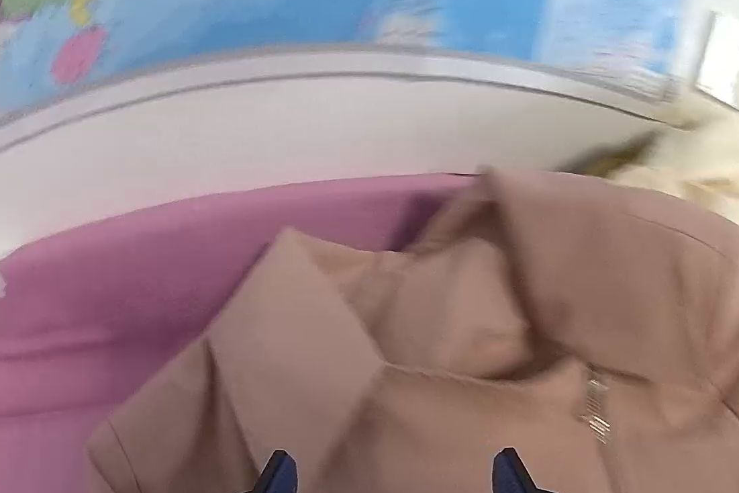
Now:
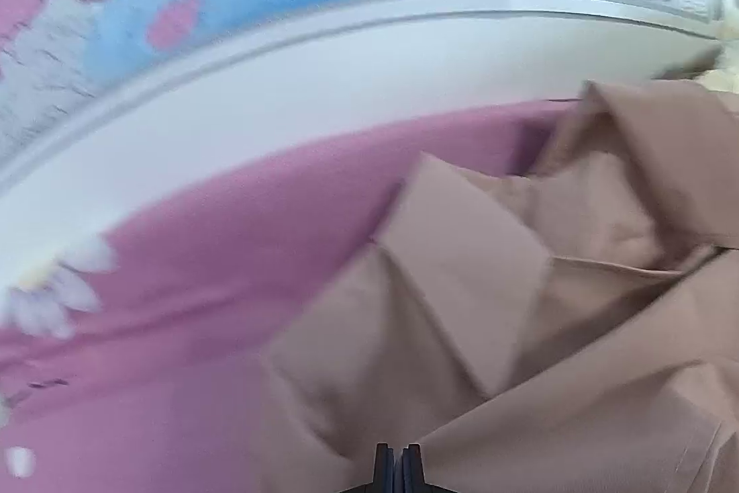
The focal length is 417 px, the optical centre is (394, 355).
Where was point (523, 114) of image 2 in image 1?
[417, 187]
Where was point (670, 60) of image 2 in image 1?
[600, 140]
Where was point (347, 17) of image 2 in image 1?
[247, 68]
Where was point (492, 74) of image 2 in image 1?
[393, 141]
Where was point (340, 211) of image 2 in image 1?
[216, 270]
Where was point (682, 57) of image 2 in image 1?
[614, 138]
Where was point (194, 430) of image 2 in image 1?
[56, 477]
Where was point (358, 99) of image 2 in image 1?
[245, 158]
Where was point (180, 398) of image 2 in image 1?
[48, 441]
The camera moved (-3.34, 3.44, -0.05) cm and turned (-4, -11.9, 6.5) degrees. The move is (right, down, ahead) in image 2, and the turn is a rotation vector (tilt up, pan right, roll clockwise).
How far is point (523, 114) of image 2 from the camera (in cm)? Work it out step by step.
In image 1: (417, 187)
Lens distortion: too large to triangulate
Depth by eye ≈ 24.8 cm
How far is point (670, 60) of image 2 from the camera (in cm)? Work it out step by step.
In image 1: (600, 140)
Lens distortion: too large to triangulate
Depth by eye ≈ 22.2 cm
